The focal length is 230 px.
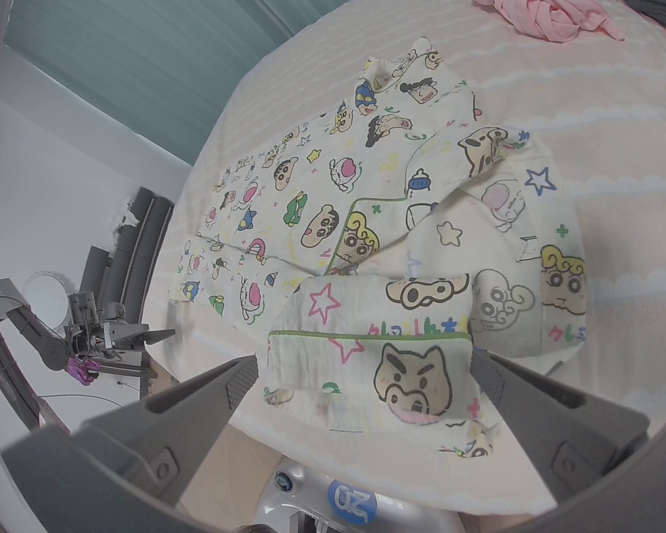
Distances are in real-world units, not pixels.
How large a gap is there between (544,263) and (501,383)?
3.94 inches

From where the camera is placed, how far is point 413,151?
0.184 meters

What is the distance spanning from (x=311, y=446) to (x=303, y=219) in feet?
0.773

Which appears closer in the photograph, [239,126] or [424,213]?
[424,213]

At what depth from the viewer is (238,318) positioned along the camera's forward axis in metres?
0.264

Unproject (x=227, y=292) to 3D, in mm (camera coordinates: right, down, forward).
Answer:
(-140, 35, 292)

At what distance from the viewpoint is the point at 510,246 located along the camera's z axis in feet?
0.424

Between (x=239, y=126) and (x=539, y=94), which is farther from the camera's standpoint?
(x=239, y=126)

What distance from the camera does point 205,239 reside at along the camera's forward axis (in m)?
0.394

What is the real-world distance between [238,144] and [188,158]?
197.2 centimetres

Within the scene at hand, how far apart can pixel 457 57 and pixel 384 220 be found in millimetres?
263

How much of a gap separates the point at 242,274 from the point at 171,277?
390mm

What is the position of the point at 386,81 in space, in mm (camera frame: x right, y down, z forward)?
(68, -253, 247)

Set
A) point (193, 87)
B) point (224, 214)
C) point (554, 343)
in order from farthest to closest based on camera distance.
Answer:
point (193, 87) > point (224, 214) > point (554, 343)

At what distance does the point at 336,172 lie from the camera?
0.847ft

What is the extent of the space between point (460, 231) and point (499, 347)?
9.0 cm

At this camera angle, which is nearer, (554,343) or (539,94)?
(554,343)

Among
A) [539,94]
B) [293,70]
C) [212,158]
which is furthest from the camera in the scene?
[212,158]

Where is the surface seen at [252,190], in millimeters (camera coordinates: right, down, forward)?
(-141, -127, 370)

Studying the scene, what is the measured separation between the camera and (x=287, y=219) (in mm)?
290

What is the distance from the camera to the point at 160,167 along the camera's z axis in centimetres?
174.3

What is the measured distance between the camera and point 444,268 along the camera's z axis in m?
0.155

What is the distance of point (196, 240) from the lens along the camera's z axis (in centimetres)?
41.0
